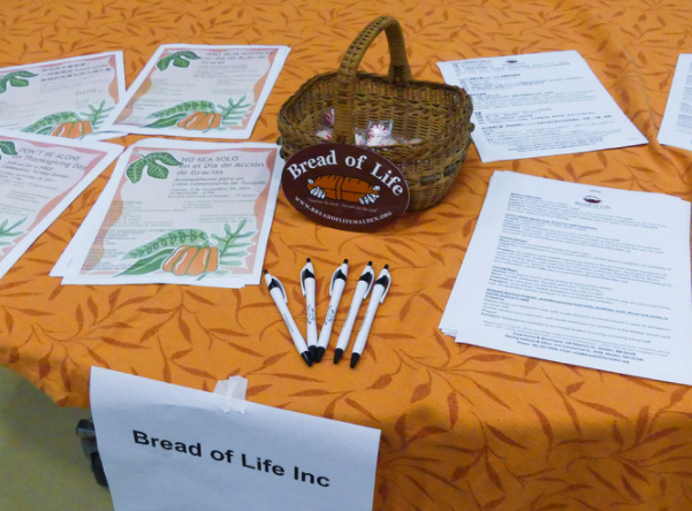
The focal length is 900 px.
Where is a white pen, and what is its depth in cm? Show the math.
Position in the image: (333, 307)
Edges: (318, 360), (344, 259)
Apparent size = √((344 − 318)² + (360 − 259)²) = 104 px
Actual size ≈ 9.7 cm
Distance from the camera = focal length × actual size / apparent size = 900 × 9.7 / 104 = 83.9 cm
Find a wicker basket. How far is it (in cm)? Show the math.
Position in the image: (382, 104)
Edges: (304, 83), (468, 147)
Apparent size = √((468 − 304)² + (147 − 83)²) = 176 px
Actual size ≈ 18.9 cm
Distance from the camera = focal length × actual size / apparent size = 900 × 18.9 / 176 = 96.6 cm
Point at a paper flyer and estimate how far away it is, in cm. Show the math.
Position in the image: (578, 277)
Edges: (465, 254), (691, 300)
Apparent size = √((691 − 465)² + (300 − 254)²) = 231 px
Actual size ≈ 21.7 cm
Distance from the camera = focal length × actual size / apparent size = 900 × 21.7 / 231 = 84.5 cm
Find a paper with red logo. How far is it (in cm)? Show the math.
Position in the image: (179, 218)
Edges: (52, 273), (278, 181)
Apparent size = √((278 − 52)² + (273 − 181)²) = 244 px
Actual size ≈ 25.2 cm
Distance from the camera = focal length × actual size / apparent size = 900 × 25.2 / 244 = 93.0 cm
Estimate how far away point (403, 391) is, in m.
0.770
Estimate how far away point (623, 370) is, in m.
0.777
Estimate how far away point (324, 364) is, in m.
0.788
